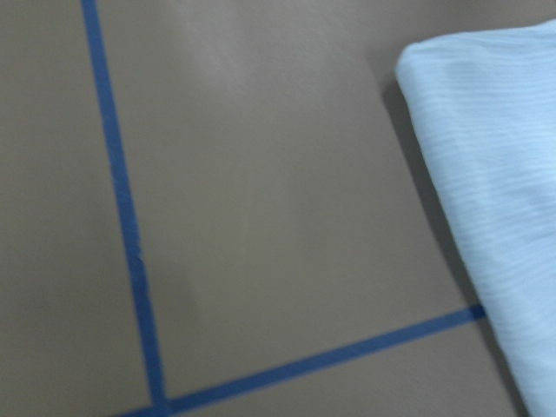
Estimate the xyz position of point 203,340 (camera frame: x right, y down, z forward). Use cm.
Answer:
(-4.6, 7.9, 24.6)

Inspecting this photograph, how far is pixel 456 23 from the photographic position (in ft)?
1.096

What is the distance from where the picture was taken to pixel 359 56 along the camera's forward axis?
31.0 centimetres

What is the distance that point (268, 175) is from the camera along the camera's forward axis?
276 mm

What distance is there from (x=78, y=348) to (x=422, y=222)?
237mm

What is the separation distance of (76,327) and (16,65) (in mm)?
172

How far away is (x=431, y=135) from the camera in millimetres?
289

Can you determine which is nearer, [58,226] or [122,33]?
[58,226]

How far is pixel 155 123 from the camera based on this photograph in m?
0.270

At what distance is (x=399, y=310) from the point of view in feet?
0.894

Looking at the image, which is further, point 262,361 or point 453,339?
point 453,339

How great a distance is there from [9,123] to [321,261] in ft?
0.713

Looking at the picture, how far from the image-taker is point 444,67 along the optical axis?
30.6cm

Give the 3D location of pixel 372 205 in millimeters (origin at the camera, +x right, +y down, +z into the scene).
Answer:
(66, -4, 285)

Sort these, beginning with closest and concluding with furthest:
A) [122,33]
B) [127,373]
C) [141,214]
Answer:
[127,373] → [141,214] → [122,33]

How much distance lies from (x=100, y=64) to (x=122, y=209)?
0.101m

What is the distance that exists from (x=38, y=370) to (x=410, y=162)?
274mm

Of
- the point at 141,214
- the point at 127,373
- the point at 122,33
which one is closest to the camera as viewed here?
the point at 127,373

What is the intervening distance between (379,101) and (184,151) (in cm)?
14.9

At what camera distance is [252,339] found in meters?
0.252

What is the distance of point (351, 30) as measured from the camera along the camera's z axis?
12.35 inches

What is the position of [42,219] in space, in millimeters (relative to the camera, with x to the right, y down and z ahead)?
(-143, 5, 244)
